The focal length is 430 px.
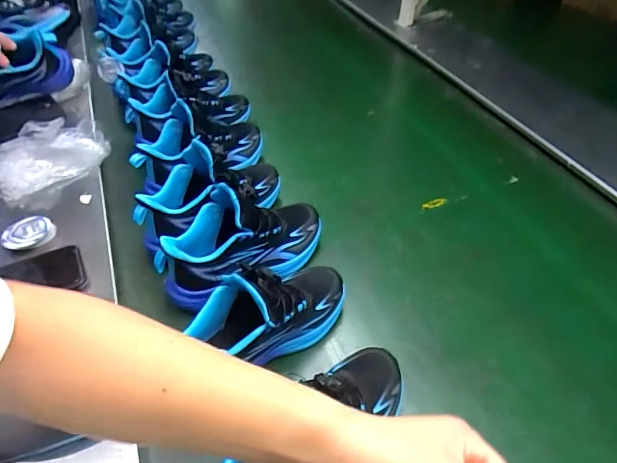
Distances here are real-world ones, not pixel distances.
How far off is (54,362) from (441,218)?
0.612 metres

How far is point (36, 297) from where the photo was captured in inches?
9.29

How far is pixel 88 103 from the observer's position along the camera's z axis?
925mm

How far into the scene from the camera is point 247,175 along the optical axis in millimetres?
688

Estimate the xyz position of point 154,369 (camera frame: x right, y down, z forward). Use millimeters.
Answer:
(-79, 71, 225)

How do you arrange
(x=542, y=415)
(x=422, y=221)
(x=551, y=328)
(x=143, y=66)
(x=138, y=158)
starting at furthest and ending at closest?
1. (x=143, y=66)
2. (x=422, y=221)
3. (x=138, y=158)
4. (x=551, y=328)
5. (x=542, y=415)

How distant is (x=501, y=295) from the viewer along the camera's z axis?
0.578 m

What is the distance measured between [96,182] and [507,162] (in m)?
0.752

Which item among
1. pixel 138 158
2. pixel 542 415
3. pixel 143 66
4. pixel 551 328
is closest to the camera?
pixel 542 415

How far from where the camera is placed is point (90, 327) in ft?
0.740

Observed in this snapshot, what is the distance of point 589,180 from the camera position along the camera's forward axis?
78.8 cm

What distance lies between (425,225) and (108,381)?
56.7 cm

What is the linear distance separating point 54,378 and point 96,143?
639mm

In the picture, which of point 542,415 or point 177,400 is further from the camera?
point 542,415

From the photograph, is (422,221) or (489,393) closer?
(489,393)

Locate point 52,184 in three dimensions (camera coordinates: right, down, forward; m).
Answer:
(-0.408, -0.075, 0.698)

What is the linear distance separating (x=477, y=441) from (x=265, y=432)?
0.379 feet

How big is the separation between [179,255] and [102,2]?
0.998m

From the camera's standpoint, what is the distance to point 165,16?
1.184 meters

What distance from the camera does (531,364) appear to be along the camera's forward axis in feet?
1.662

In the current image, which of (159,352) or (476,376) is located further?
(476,376)

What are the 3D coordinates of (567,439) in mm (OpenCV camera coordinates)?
(277, 223, 455)

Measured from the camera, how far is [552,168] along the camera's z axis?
82.1 centimetres
